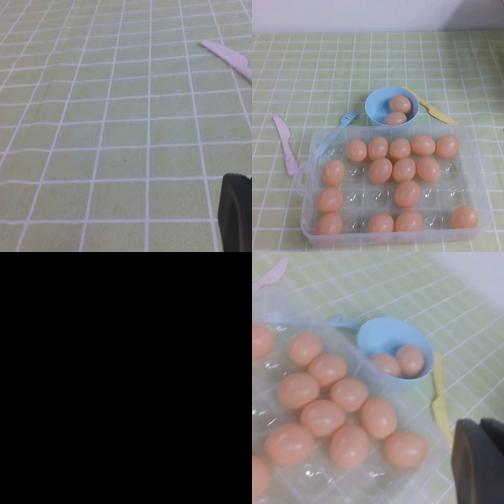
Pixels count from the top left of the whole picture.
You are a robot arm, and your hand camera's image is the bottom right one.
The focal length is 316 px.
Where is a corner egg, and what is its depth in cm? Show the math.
Pixel: (404, 449)
Edge pixels: (384, 449), (428, 449)
Size in the image = 428 - 384 = 44 px
True size ≈ 5.3 cm
Depth = focal length × true size / size in the image = 316 × 5.3 / 44 = 38.1 cm
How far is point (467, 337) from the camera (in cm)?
60.9
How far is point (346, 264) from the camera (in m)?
0.635
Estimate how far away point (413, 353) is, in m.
0.479
